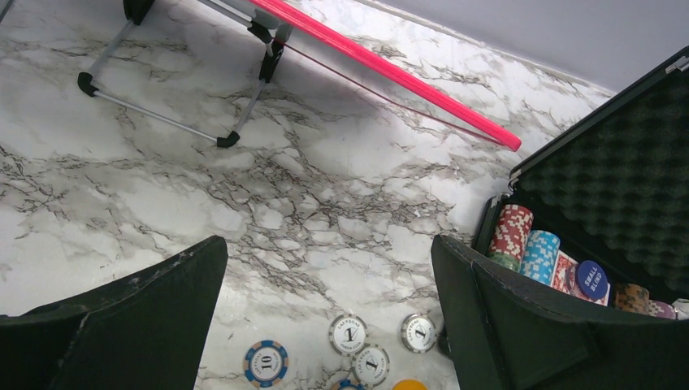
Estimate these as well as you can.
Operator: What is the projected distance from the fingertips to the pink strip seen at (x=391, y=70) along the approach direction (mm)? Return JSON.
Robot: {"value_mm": 57}
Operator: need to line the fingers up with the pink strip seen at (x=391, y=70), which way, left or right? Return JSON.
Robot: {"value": "right"}
